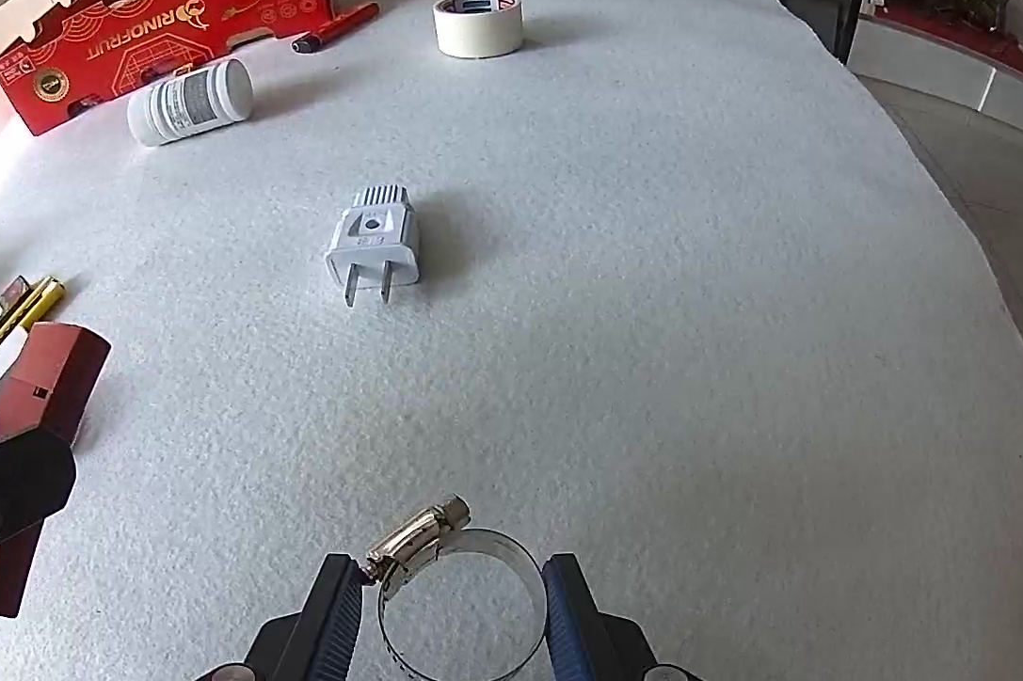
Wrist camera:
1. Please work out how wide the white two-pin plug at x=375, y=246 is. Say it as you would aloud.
Three centimetres
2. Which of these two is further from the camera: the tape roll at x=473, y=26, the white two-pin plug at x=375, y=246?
The tape roll
